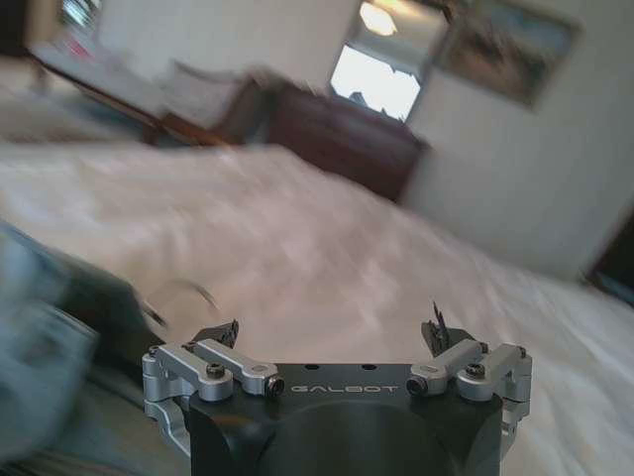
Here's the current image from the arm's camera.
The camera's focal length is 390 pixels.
Is the blurred jacket at <41, 347> nearer to the point the photo was taken from than point <624, 244>?

yes

What's the distance from my viewpoint to point <30, 115> in m? Just the number.

2.61

Is the distance from the camera to point <479, 226> smaller than the distance from the camera to point <28, 41>?

yes

In the actual world, the blurred jacket at <41, 347> is how far from point <30, 115> in m? Just the number.

3.11

Range to point <376, 26> in m? Just the number.

3.00

What's the distance to point <407, 179> from the camera position in m? Just the number.

2.79

